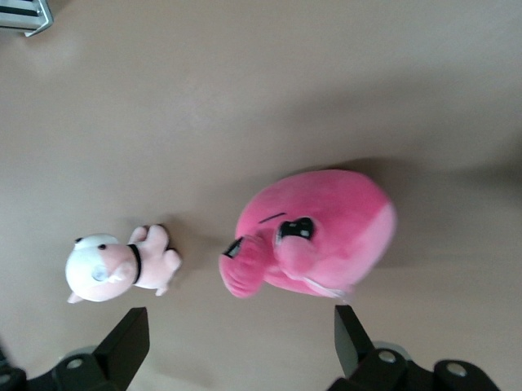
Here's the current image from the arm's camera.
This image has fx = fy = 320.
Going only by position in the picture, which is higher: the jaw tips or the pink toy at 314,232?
the pink toy at 314,232
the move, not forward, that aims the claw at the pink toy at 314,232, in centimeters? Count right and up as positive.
[5.5, 1.8]
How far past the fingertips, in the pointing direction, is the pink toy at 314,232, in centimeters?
10.3
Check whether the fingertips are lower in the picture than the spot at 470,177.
yes
